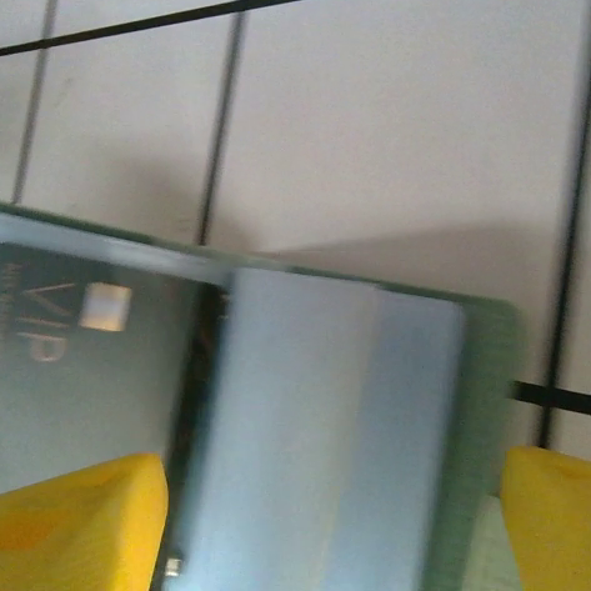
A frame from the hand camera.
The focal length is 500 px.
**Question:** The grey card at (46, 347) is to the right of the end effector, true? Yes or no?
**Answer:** No

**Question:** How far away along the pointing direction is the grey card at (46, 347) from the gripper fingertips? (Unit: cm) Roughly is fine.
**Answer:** 3 cm

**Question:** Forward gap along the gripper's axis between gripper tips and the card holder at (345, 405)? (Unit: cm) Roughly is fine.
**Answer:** 2 cm

